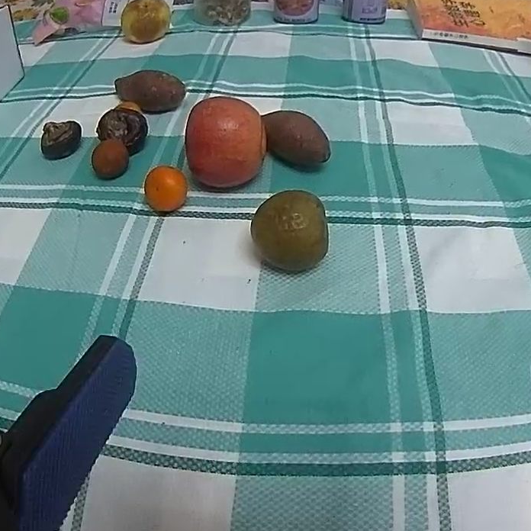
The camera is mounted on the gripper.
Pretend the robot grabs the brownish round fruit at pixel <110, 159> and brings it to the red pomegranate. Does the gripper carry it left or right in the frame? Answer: Right.
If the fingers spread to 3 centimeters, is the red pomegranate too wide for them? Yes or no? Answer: Yes.
